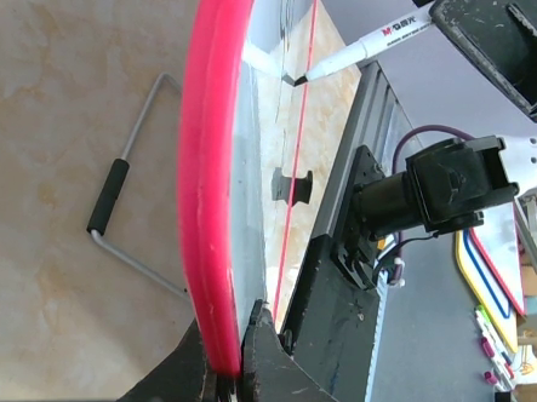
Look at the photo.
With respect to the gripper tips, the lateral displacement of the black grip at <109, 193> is 74 millimeters left.
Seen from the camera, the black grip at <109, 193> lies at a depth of 286 millimeters.
